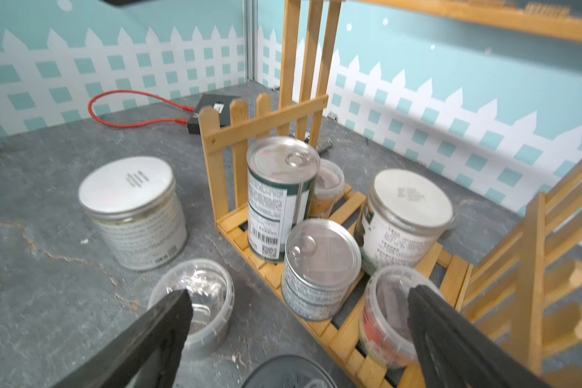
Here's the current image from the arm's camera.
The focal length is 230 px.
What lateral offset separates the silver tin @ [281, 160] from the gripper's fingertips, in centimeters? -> 1.9cm to the left
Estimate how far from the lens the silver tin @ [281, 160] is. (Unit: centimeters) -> roughly 23.7cm
